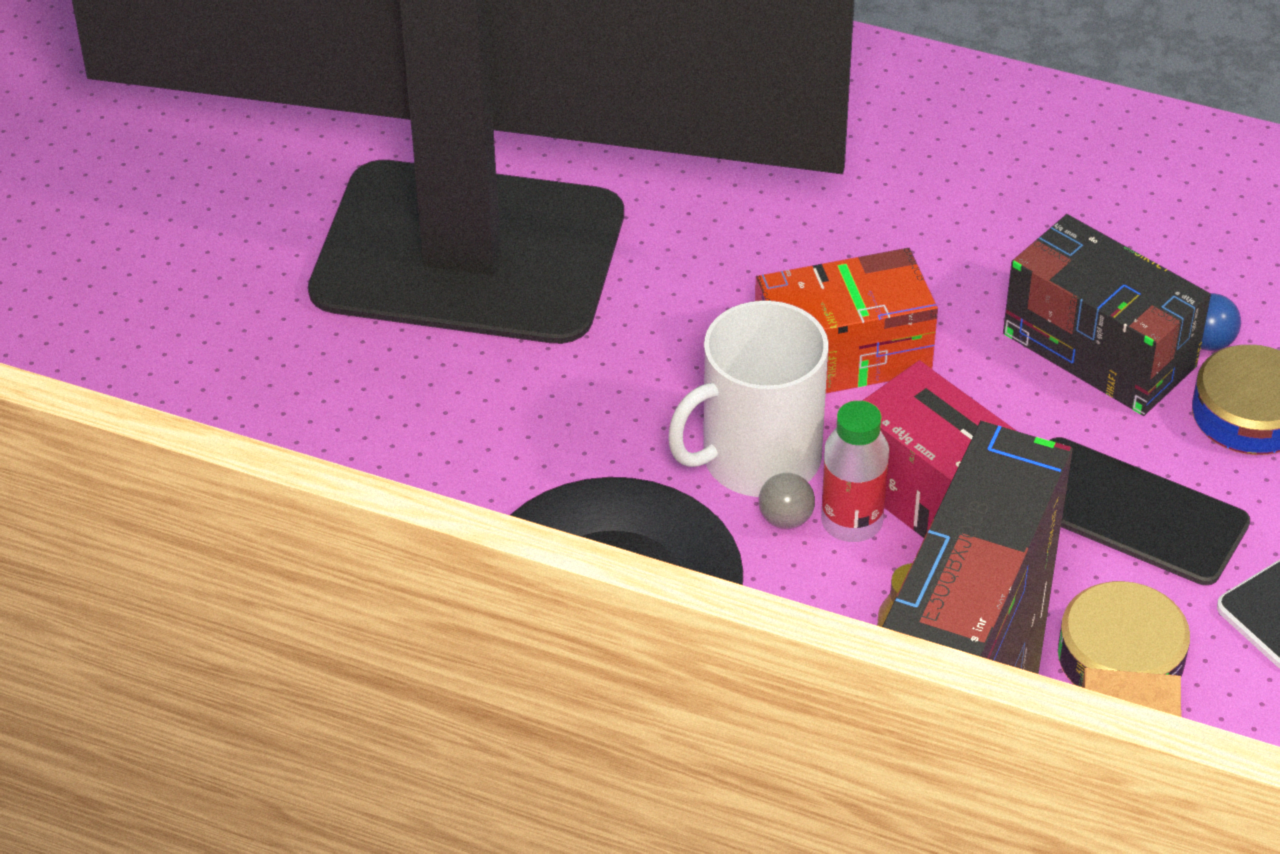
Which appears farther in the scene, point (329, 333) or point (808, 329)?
point (329, 333)

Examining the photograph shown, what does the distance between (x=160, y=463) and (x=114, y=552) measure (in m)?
0.087

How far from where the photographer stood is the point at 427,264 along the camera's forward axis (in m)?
2.171

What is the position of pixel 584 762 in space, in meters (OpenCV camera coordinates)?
(-0.026, 0.158, 1.348)

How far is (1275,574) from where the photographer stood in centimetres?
196.0

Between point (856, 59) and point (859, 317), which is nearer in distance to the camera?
point (859, 317)

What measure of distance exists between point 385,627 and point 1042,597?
0.529 metres

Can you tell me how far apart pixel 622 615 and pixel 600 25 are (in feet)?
2.726

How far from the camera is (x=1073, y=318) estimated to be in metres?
2.065

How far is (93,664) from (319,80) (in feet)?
2.425

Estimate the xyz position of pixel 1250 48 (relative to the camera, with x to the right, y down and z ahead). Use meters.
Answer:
(0.763, -0.473, 3.570)

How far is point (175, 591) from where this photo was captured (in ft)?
4.528

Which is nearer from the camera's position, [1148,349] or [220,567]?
[220,567]

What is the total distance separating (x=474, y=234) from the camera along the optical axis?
2.138m

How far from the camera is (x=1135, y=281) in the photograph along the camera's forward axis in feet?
6.759

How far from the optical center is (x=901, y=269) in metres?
2.082

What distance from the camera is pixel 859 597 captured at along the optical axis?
77.19 inches
